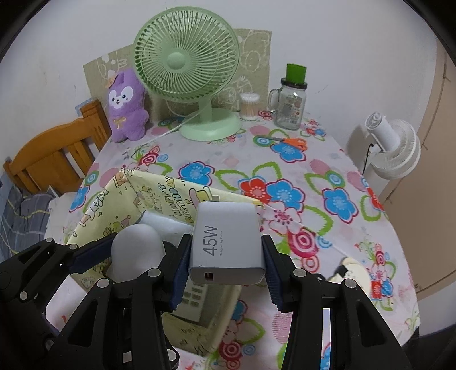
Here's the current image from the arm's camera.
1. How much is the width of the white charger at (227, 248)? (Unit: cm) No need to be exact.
roughly 4 centimeters
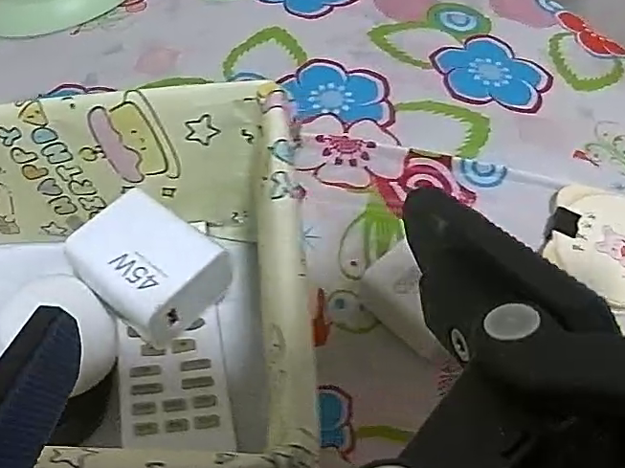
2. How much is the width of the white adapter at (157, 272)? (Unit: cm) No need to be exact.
roughly 6 centimeters
